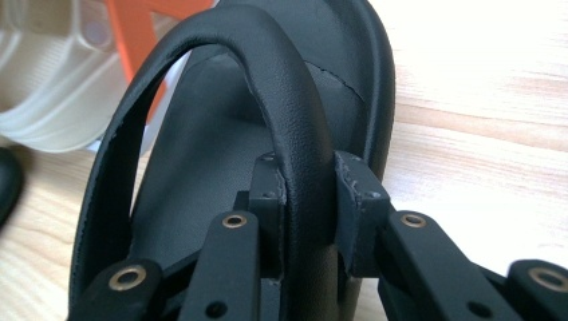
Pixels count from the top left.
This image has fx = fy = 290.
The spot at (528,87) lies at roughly 181 mm from the camera.
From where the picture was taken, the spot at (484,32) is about 204 mm away.
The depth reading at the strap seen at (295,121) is 84 mm.
